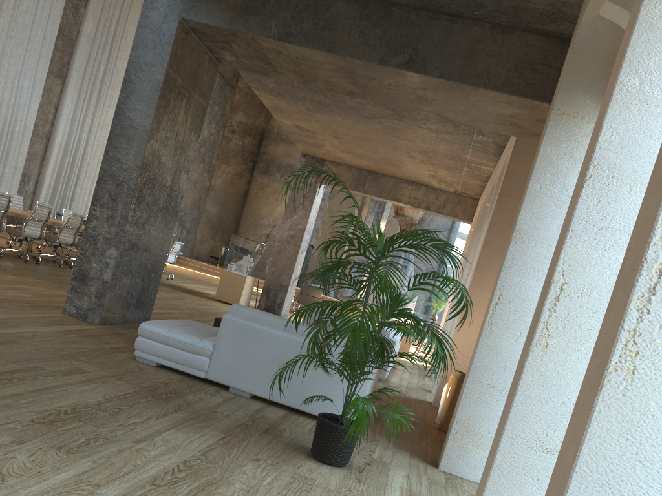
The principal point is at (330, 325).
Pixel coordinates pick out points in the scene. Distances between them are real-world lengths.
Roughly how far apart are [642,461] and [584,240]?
3.82 ft

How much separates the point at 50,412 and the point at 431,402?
520 cm

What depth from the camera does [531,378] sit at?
91.1 inches

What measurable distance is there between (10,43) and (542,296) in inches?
638

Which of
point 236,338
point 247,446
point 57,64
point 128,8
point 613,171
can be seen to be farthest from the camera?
point 128,8

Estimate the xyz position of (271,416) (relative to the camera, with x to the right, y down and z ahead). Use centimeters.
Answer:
(-46, 71, 439)

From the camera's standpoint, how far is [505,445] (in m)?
2.34

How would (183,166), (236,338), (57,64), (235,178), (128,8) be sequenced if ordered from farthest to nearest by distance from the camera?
(235,178) → (128,8) → (57,64) → (183,166) → (236,338)

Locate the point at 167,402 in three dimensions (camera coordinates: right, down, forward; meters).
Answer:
(-1.14, 0.54, 3.98)

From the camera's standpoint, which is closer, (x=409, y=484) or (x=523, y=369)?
(x=523, y=369)

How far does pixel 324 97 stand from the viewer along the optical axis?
885 centimetres

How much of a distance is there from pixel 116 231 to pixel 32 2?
1228 centimetres

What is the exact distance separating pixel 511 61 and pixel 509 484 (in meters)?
4.35

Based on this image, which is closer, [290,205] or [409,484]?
[409,484]

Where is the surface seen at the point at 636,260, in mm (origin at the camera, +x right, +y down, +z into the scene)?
(741, -156, 1378)

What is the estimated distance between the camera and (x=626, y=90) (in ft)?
7.31

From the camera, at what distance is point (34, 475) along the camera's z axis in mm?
2379

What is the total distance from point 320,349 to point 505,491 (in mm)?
1610

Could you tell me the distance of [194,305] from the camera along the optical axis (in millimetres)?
10532

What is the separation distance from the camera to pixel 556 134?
410 centimetres

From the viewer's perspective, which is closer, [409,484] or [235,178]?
[409,484]

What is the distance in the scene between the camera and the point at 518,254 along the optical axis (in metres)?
4.17

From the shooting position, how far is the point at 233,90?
27.5 m
